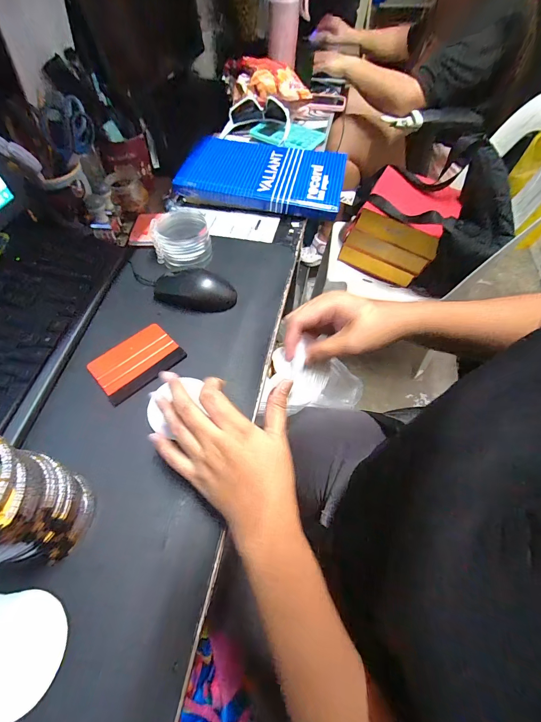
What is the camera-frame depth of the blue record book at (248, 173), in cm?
57.1
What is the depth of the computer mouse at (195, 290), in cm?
43.0
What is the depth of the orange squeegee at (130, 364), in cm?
38.1
